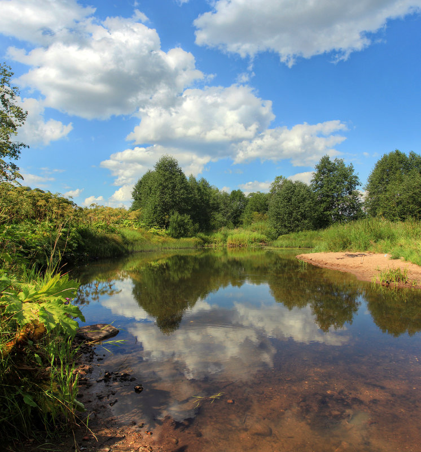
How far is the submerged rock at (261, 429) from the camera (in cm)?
252.9
